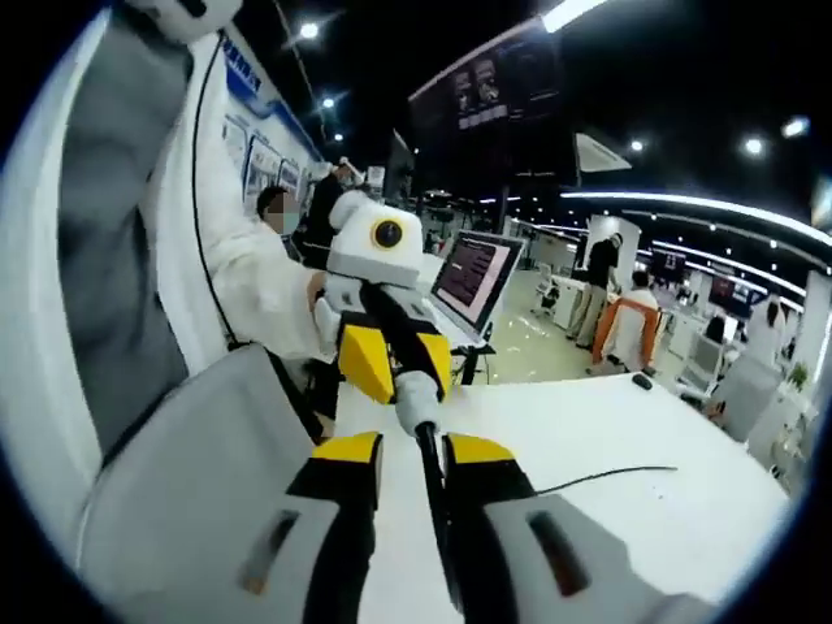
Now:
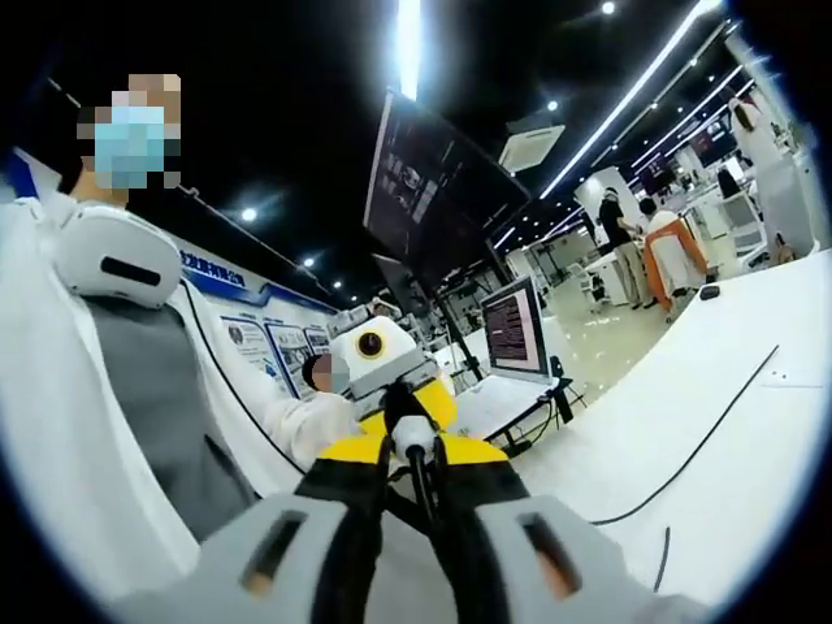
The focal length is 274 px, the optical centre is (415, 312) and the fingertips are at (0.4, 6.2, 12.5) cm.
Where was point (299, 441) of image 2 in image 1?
[229, 272]
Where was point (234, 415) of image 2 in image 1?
[180, 203]
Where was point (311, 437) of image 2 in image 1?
[242, 275]
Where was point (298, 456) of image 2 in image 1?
[219, 284]
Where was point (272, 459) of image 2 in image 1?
[192, 271]
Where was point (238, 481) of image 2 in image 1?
[145, 274]
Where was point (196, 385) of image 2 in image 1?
[161, 147]
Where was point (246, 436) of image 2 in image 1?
[180, 231]
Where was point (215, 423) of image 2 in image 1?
[156, 198]
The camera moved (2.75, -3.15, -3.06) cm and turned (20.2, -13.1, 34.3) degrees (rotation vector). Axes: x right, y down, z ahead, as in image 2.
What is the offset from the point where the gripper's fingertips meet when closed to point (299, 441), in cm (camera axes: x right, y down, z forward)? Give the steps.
In image 1: (229, 272)
Lens distortion: too large to triangulate
Estimated depth ≈ 29.6 cm
Right of the camera ≈ -14.6 cm
Down from the camera ≈ 16.2 cm
From the fingertips = (right, down, depth) - fingertips = (-14.6, 16.2, 29.6) - (0.4, 6.2, 12.5) = (-15.0, 10.0, 17.1) cm
Would the fingertips close on that exact spot? no
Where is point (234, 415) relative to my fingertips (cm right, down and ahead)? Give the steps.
In image 1: (180, 203)
Lens distortion: too large to triangulate
Estimated depth ≈ 25.6 cm
Right of the camera ≈ -21.3 cm
Down from the camera ≈ 12.1 cm
From the fingertips = (right, down, depth) - fingertips = (-21.3, 12.1, 25.6) - (0.4, 6.2, 12.5) = (-21.7, 5.9, 13.1) cm
Would the fingertips close on that exact spot? no
